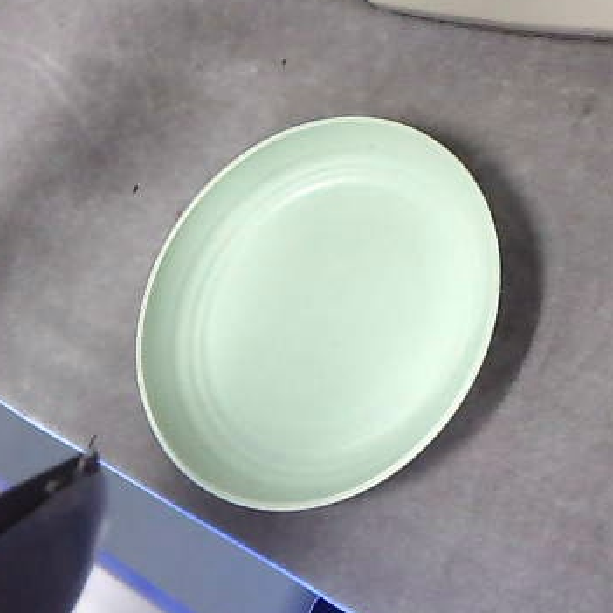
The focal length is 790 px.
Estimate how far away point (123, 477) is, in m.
0.428
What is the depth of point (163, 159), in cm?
49.0
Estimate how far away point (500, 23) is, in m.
0.396
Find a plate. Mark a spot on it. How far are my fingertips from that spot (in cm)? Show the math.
Where the fingertips would meet: pixel (383, 472), depth: about 13.4 cm
Plate: pixel (318, 313), depth: about 39.7 cm
Forward = object depth - fingertip depth = 39.7 - 13.4 = 26.3 cm
Right of the fingertips: about -3.3 cm
Down from the fingertips: about -2.9 cm
Distance = sqrt(forward^2 + right^2 + down^2) = sqrt(26.3^2 + (-3.3)^2 + (-2.9)^2) = 26.7 cm
